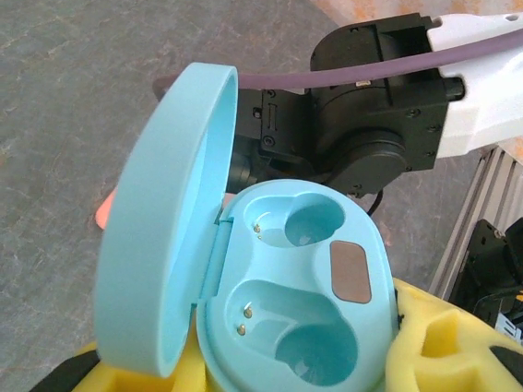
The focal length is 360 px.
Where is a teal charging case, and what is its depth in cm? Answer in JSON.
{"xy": [281, 269], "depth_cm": 7.6}
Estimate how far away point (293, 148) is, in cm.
21.0
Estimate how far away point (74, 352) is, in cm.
30.4
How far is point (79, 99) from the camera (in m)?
0.421
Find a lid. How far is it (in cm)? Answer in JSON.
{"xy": [159, 235], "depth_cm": 4.9}
